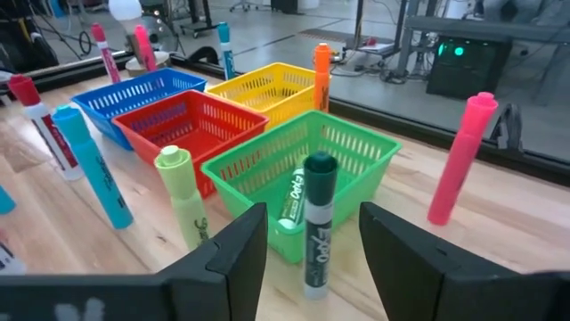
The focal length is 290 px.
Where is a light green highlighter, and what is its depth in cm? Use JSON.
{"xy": [183, 198], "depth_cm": 16.3}
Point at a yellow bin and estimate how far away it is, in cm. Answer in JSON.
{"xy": [266, 85], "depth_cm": 46.9}
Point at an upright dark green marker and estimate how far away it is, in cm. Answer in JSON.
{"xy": [317, 222], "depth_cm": 16.3}
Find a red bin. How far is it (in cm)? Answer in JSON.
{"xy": [192, 120], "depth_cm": 40.5}
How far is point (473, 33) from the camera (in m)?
2.248
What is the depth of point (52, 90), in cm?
57.7
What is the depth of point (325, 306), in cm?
20.5
